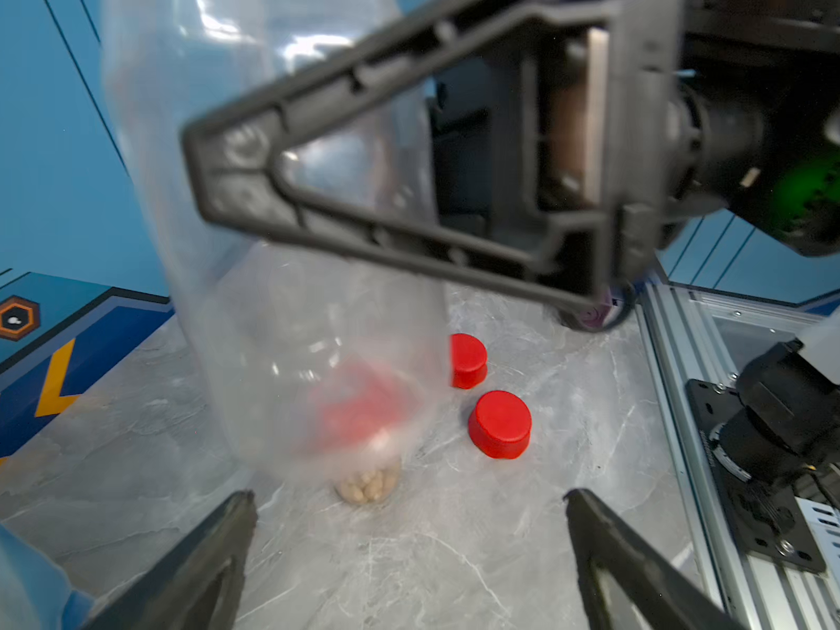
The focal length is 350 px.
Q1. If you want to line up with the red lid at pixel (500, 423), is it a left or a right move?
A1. The answer is right.

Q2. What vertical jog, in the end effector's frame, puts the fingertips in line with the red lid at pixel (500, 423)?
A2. Go 19.8 centimetres down.

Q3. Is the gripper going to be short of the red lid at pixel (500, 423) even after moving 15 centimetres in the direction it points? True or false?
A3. true

